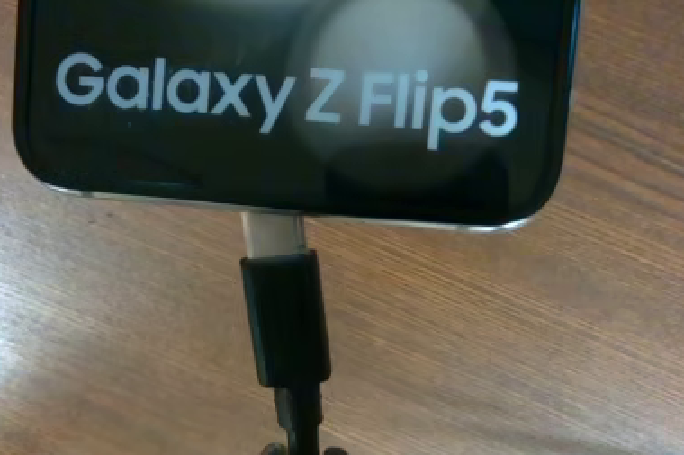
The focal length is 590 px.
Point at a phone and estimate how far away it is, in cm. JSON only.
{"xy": [321, 76], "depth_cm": 7.2}
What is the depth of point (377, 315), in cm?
30.7
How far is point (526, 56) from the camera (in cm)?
7.0
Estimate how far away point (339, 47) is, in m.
0.072
